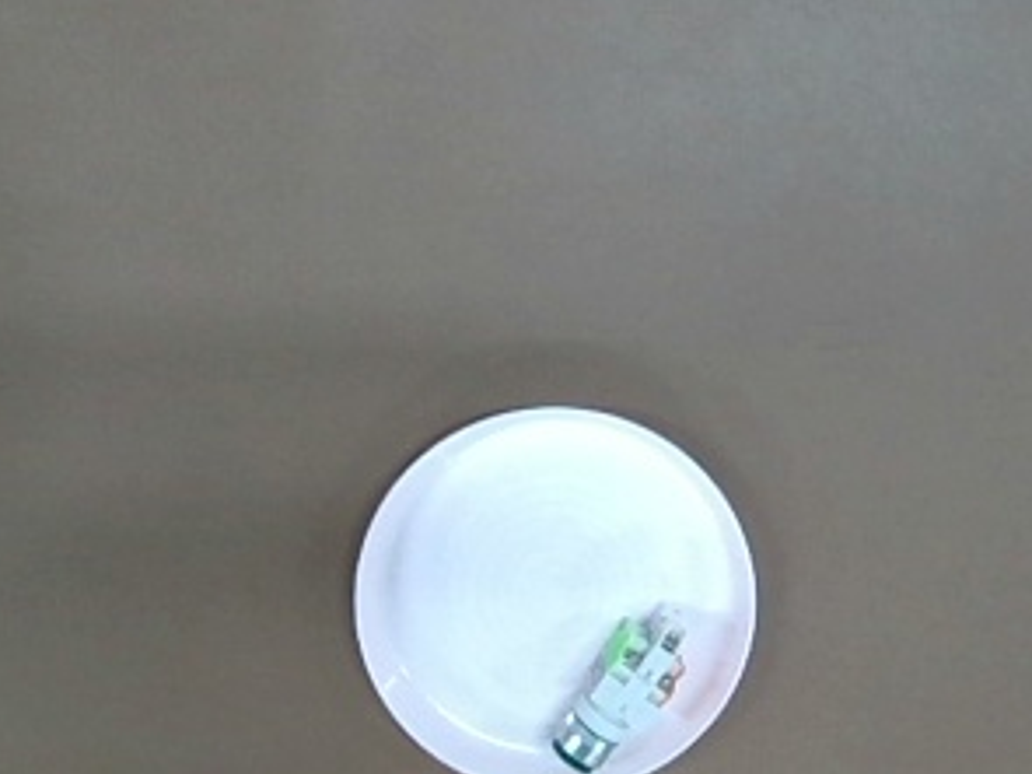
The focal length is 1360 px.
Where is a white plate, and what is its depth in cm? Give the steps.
Position in the image: (547, 523)
Edge pixels: (358, 600), (753, 600)
Span in pixels = 753 - 358 = 395 px
Actual span ≈ 18.3 cm
Distance from the camera = focal length * actual span / span in pixels = 1360 * 18.3 / 395 = 63.0 cm
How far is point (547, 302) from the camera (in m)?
0.619
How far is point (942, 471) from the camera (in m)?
0.627
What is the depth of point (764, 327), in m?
0.619
